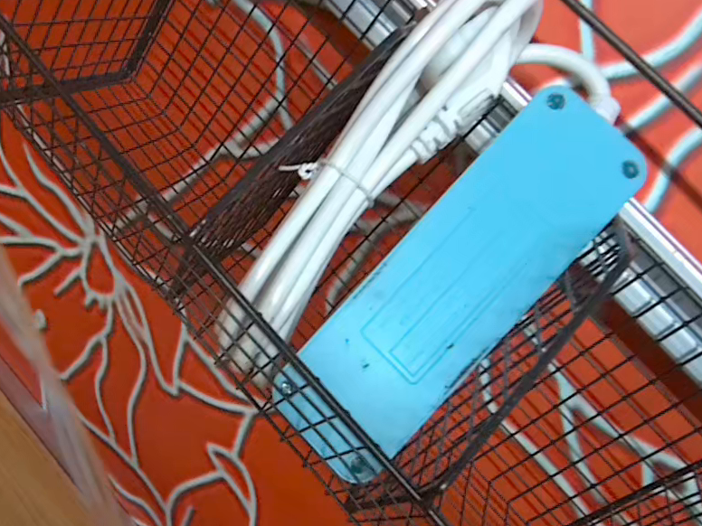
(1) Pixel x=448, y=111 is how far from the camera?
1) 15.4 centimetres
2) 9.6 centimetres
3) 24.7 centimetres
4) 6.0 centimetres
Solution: 3
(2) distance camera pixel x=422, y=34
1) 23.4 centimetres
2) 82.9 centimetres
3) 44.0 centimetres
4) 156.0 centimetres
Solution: 1
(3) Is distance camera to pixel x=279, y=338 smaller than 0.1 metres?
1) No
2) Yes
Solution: 1
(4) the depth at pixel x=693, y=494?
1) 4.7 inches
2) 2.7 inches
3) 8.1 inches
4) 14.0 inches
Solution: 4
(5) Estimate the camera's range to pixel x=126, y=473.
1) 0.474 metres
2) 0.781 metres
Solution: 1
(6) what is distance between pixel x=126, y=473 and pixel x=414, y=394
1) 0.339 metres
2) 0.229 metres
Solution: 1
